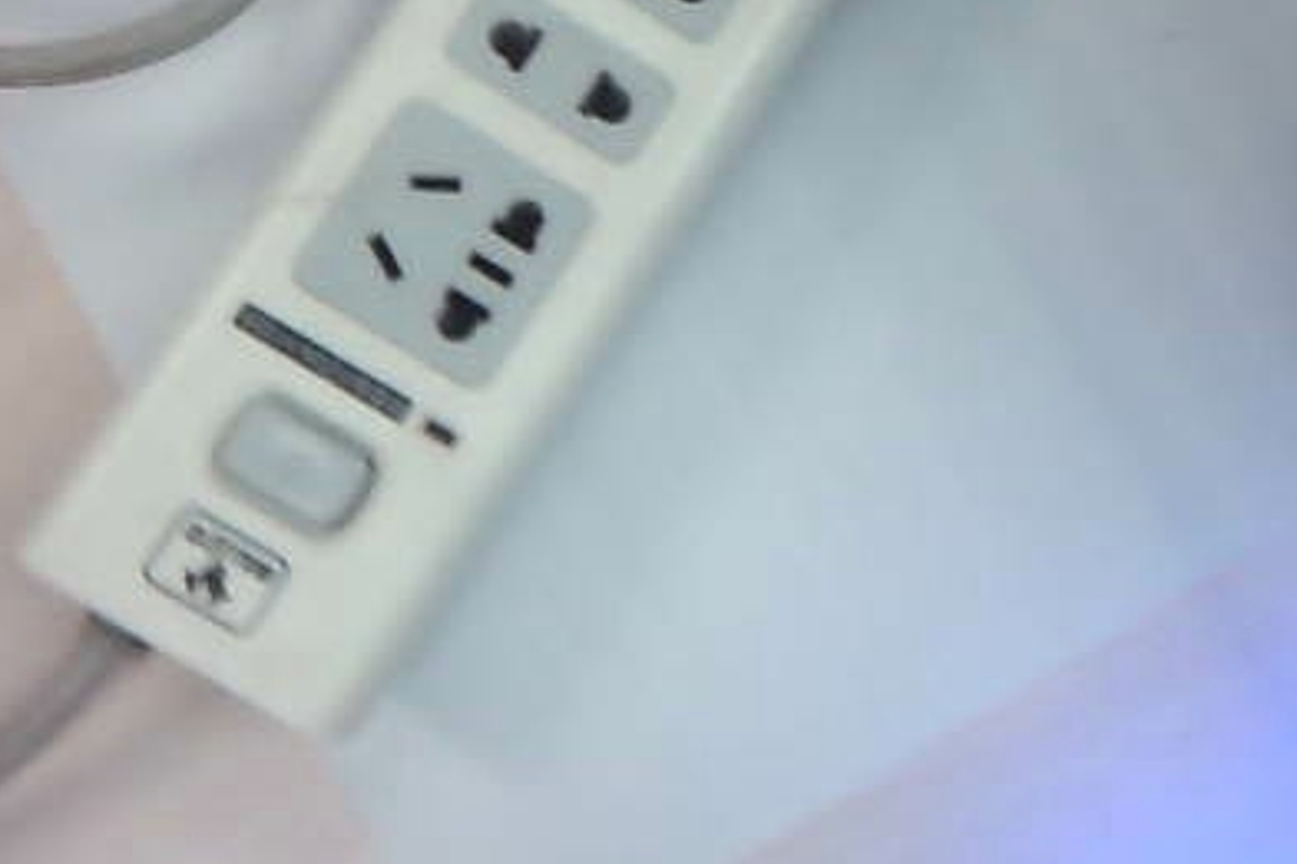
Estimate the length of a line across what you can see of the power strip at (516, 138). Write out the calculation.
Real size ~ 5.4 cm
Opposite edges: (375, 41), (665, 240)
Size in the image = sqrt((665 - 375)**2 + (240 - 41)**2) = 352 px
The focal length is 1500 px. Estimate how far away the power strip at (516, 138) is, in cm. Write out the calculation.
Distance from the camera = focal length * real size / size in the image = 1500 * 5.4 / 352 = 23.0 cm
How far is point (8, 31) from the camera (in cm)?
26.0
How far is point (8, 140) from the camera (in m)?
0.259
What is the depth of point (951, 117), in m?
0.276
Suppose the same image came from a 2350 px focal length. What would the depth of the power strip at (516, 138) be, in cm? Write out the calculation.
Distance from the camera = focal length * real size / size in the image = 2350 * 5.4 / 352 = 36.1 cm
